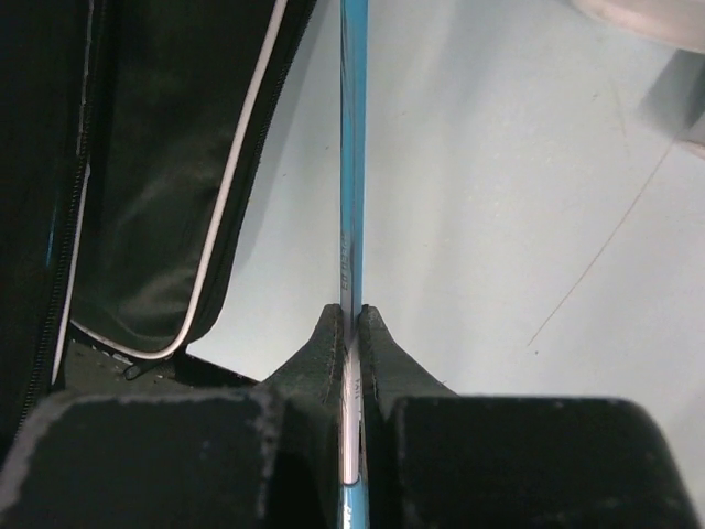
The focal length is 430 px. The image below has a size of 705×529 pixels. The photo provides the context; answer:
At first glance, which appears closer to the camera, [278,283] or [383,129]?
[383,129]

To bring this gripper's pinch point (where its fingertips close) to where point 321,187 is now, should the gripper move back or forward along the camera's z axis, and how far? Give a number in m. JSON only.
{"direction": "forward", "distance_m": 0.061}

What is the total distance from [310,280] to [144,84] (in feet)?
0.387

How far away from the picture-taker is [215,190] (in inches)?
6.92

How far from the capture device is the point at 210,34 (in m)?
0.153

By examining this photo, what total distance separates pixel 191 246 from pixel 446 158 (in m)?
0.121

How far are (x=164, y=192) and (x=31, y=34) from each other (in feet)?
0.219

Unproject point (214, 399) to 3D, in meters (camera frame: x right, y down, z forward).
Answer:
(-0.011, 0.011, 0.034)

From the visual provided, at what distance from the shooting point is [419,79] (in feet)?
0.608

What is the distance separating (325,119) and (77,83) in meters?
0.098

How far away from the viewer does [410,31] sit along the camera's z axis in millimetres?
178

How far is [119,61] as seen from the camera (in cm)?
16.3

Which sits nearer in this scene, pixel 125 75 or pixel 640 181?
pixel 125 75

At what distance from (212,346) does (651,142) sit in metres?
0.249

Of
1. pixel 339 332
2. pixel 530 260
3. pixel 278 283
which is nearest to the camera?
pixel 339 332

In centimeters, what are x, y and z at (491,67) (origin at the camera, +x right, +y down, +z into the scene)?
(5.6, -8.4, 18.0)

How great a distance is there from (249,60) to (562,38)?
0.124m

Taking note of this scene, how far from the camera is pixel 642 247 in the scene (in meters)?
0.202

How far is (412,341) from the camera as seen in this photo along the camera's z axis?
24.0 centimetres

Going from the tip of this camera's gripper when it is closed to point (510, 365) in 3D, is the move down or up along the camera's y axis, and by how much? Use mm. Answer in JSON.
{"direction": "down", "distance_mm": 37}

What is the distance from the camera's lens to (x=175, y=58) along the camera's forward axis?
0.159 m

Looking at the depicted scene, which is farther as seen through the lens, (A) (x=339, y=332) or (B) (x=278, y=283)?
(B) (x=278, y=283)

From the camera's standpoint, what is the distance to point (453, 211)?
207 millimetres

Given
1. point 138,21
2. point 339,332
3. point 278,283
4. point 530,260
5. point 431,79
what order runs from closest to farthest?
point 339,332 < point 138,21 < point 431,79 < point 530,260 < point 278,283

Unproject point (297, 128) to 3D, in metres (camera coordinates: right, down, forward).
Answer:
(-0.028, -0.065, 0.200)

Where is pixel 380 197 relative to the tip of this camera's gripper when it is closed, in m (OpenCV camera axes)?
(0.012, -0.051, 0.060)

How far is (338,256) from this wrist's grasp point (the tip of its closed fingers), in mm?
79
